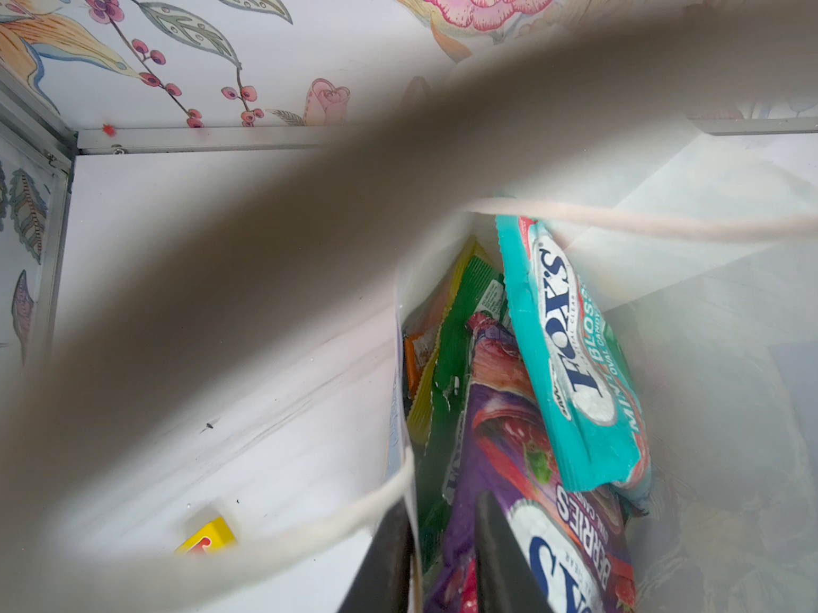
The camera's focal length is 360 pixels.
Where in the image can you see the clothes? Clothes not visible.
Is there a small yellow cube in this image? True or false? True.
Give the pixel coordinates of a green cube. Not in the image.
